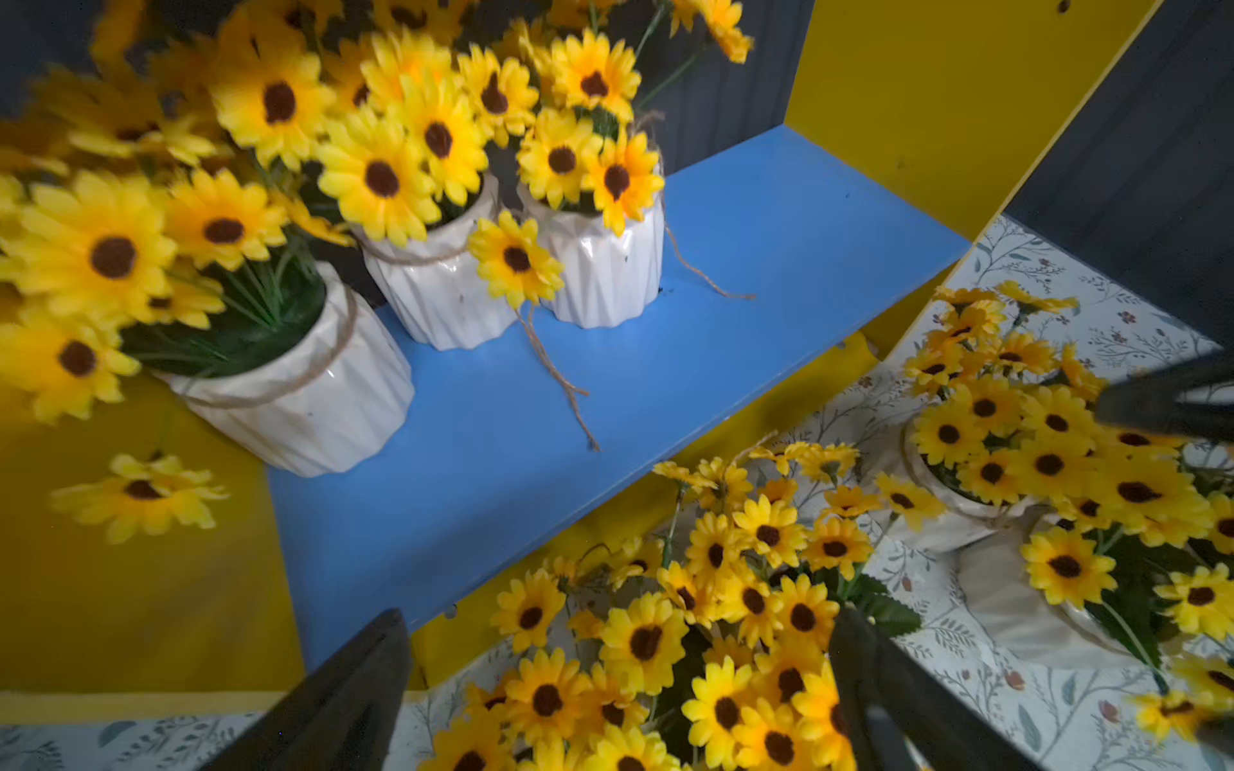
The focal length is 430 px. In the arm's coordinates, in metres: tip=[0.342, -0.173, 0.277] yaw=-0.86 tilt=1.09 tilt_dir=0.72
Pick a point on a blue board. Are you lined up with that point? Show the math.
Blue board: at (400, 531)
Where the gripper would land if lowered straight down: (624, 669)
Offset right in the image ≈ -0.117 m
Offset up in the image ≈ 0.060 m
Image right, in the arm's axes = (cos(yaw), sin(yaw)) = (cos(-0.86), sin(-0.86)) = (0.652, -0.758)
Image up, in the arm's axes = (-sin(yaw), cos(yaw)) = (0.758, 0.652)
Move = offset right · image right + offset up · image up = -0.117 · (0.652, -0.758) + 0.060 · (0.758, 0.652) = (-0.031, 0.128) m
Target = tip + move = (0.342, -0.173) + (-0.031, 0.128) = (0.311, -0.045) m
Distance to move = √((-0.031)² + 0.128²) = 0.132 m
Lined up (within 0.02 m)? 0.132 ≥ 0.02, so no
